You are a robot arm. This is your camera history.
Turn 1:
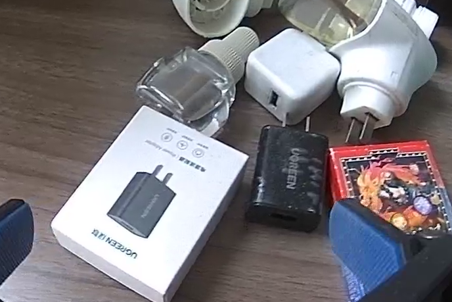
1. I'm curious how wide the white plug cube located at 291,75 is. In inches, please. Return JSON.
{"answer_in": 1.9}
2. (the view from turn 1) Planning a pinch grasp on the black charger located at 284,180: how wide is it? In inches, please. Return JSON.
{"answer_in": 1.4}
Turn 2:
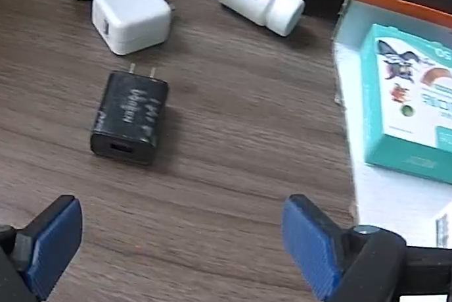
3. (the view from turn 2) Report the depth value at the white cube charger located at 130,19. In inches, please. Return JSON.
{"answer_in": 11.6}
